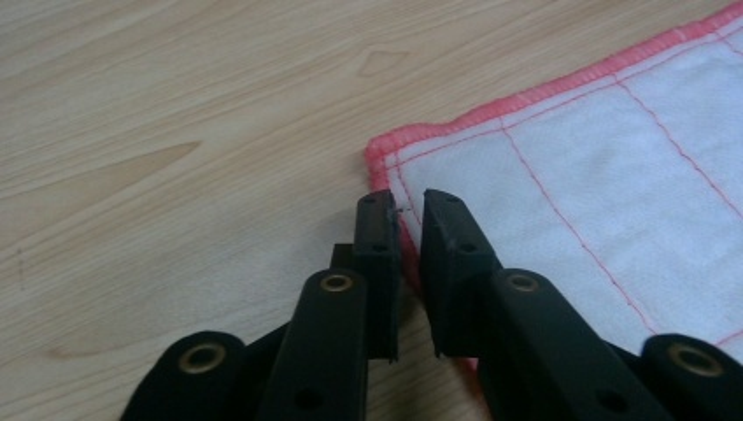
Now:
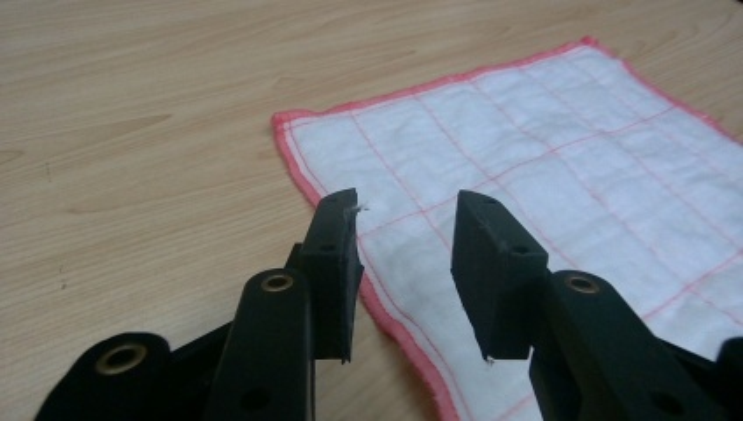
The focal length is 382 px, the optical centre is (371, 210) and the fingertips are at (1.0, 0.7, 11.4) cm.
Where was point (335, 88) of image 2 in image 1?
[467, 71]
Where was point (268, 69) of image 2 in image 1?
[349, 36]
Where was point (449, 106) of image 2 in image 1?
[689, 99]
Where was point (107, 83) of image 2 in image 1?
[105, 84]
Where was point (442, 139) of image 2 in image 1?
[689, 180]
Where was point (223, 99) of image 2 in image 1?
[280, 104]
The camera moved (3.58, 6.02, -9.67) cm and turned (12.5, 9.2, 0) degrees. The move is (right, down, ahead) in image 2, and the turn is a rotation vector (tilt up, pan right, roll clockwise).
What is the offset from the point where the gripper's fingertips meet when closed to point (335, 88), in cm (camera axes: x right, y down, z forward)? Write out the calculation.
Same point in image 1: (467, 71)
Lens distortion: small
Corrected for the turn = (467, 71) rotated by (-12.5, -9.2, 0) degrees = (400, 162)
Shift in y = 162 - 88 = 74 px
Pixels from centre = 162 - 210 = -48 px
Depth = (focal length * move down - pixels from centre * move ahead) / shift = (382 * 6.02 - (-48) * (-9.67)) / 74 = (2299.64 - 464.16) / 74 = 1835.48 / 74 = 24.8 cm
Right of the camera = (x - centre x) * depth / focal length = (335 - 371) * 24.8 / 382 = -2.3 cm
Down from the camera = (y - centre y) * depth / focal length = (88 - 210) * 24.8 / 382 = -7.9 cm
Offset = (right, down, depth) - fingertips = (-2.3, -7.9, 24.8) - (1.0, 0.7, 11.4) = (-3.3, -8.6, 13.4) cm
Would the fingertips close on that exact spot? no
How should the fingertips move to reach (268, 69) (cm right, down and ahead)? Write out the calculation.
Same point in image 1: (349, 36)
Lens distortion: small
Corrected for the turn = (349, 36) rotated by (-12.5, -9.2, 0) degrees = (290, 126)
Shift in y = 126 - 69 = 57 px
Pixels from centre = 126 - 210 = -84 px
Depth = (focal length * move down - pixels from centre * move ahead) / shift = (382 * 6.02 - (-84) * (-9.67)) / 57 = (2299.64 - 812.28) / 57 = 1487.36 / 57 = 26.1 cm
Right of the camera = (x - centre x) * depth / focal length = (268 - 371) * 26.1 / 382 = -7.0 cm
Down from the camera = (y - centre y) * depth / focal length = (69 - 210) * 26.1 / 382 = -9.6 cm
Offset = (right, down, depth) - fingertips = (-7.0, -9.6, 26.1) - (1.0, 0.7, 11.4) = (-8.0, -10.3, 14.7) cm
Would the fingertips close on that exact spot? no
